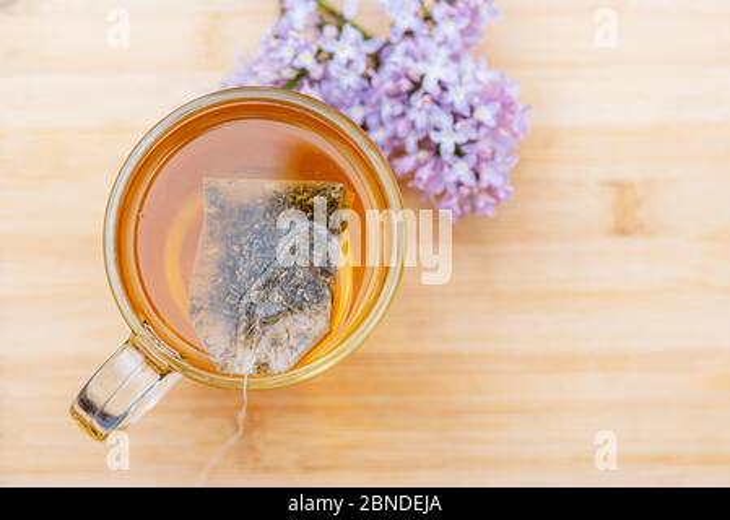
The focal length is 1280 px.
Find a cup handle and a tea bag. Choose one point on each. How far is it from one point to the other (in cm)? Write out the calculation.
Cup handle: at (121, 392), depth: about 36.0 cm
Tea bag: at (265, 272), depth: about 37.3 cm
Gap in the image plane: about 5.2 cm
Depth gap = 37.3 - 36.0 = 1.3 cm
Straight-line distance = sqrt(gap in the image plane^2 + depth gap^2) = sqrt(5.2^2 + 1.3^2) = 5.4 cm
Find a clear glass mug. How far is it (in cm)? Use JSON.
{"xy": [142, 316], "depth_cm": 37.3}
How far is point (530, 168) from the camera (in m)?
0.436
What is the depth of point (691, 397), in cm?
44.0
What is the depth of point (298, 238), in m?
0.376
